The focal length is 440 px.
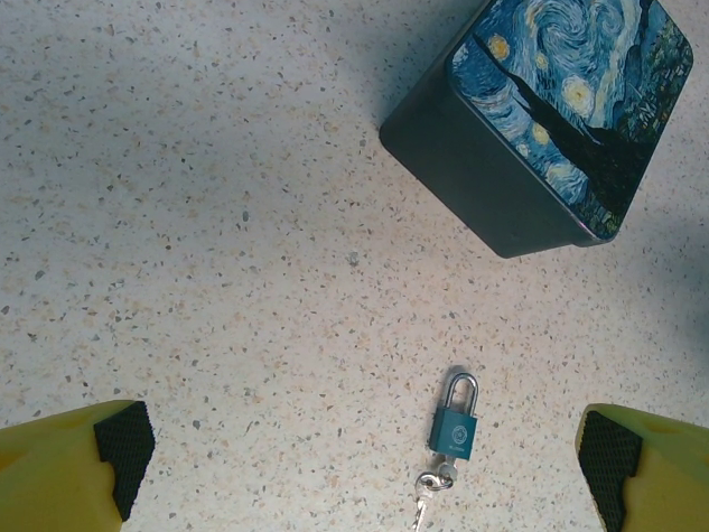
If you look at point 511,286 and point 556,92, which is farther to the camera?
point 511,286

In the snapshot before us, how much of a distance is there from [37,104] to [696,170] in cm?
49.7

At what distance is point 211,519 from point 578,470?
9.30 inches

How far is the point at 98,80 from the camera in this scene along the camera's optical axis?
21.1cm

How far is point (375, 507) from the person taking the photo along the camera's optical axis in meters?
0.234

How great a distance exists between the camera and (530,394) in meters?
0.285

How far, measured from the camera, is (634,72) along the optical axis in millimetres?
252

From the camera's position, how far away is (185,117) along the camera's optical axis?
0.225m

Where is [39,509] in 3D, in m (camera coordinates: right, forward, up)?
(-0.046, 0.064, -0.036)

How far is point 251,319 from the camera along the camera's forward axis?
223 millimetres

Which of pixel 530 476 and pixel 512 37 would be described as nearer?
pixel 512 37

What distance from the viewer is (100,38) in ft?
0.701

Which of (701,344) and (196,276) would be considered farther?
(701,344)

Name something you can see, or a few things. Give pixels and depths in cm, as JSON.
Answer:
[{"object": "padlock", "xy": [455, 427], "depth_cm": 24.8}, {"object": "key", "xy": [425, 496], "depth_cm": 24.6}]

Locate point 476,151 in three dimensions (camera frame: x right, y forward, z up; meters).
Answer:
(0.062, 0.221, 0.058)

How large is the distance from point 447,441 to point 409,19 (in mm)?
269

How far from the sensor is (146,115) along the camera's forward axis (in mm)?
217

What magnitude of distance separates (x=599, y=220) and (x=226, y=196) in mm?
194
